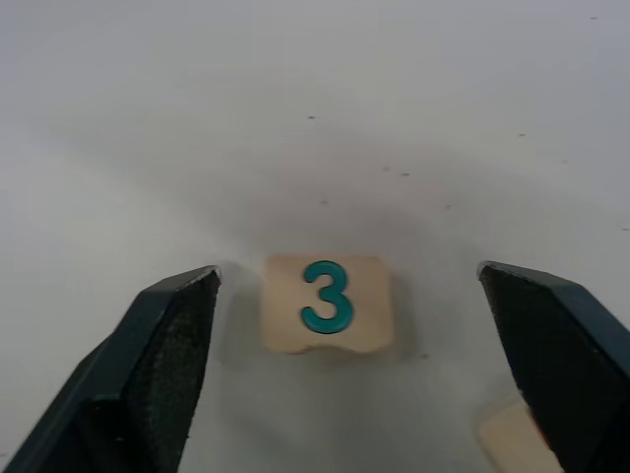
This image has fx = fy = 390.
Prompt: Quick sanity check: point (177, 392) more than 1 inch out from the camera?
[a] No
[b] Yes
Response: b

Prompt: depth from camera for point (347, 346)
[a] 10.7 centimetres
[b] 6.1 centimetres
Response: a

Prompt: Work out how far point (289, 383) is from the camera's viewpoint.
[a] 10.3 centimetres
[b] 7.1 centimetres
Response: a

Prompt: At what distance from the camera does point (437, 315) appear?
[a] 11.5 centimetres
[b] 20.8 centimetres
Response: a

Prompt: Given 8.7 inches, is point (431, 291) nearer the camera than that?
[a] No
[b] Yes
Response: b

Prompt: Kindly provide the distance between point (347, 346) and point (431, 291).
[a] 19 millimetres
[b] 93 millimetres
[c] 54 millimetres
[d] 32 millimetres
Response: d

